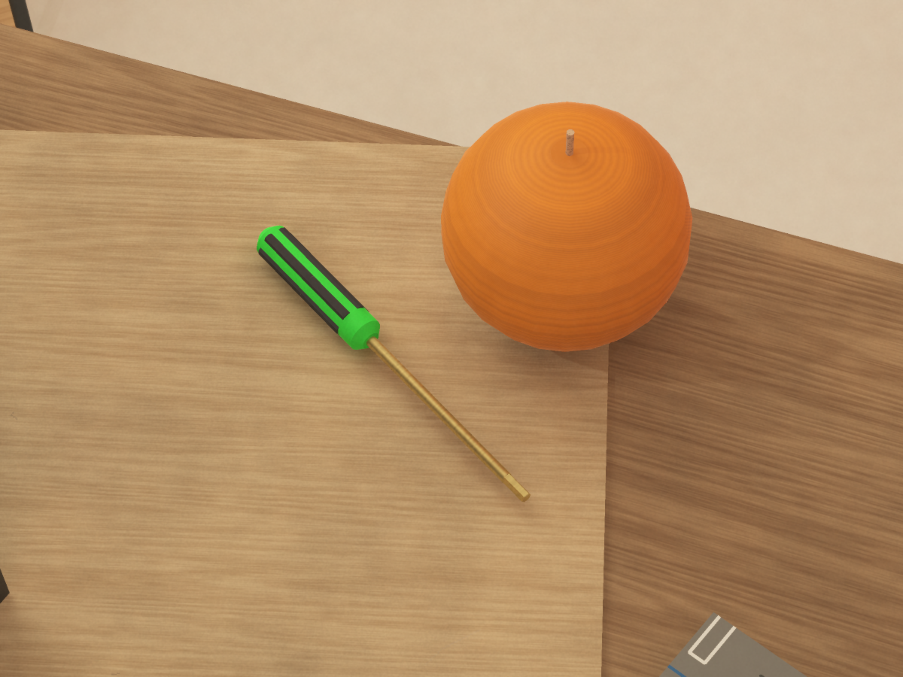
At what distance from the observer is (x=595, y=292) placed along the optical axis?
0.683m

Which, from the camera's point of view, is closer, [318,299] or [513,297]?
[513,297]

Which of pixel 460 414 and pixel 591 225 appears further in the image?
pixel 460 414

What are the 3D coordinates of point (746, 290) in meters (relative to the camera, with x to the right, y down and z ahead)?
(0.104, -0.017, 0.752)

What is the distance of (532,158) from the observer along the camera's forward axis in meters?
0.686

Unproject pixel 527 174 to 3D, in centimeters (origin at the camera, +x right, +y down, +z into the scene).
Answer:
(2.4, -5.2, 68.3)

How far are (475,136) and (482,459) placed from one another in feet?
3.903

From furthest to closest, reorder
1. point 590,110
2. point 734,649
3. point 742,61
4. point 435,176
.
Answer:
1. point 742,61
2. point 435,176
3. point 590,110
4. point 734,649

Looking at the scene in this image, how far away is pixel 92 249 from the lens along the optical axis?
76.4 cm

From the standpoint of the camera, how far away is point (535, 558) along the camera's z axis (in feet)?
2.263

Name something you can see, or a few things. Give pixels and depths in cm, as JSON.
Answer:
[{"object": "screwdriver", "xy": [360, 329], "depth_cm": 72.7}]

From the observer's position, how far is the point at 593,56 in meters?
1.923

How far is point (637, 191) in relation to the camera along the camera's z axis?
68.4 centimetres

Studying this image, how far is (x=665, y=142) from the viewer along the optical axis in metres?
1.864

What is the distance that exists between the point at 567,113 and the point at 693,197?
114.4 centimetres

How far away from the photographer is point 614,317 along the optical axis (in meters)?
0.693

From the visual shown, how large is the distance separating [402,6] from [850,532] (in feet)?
4.363

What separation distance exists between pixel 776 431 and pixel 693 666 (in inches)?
3.90
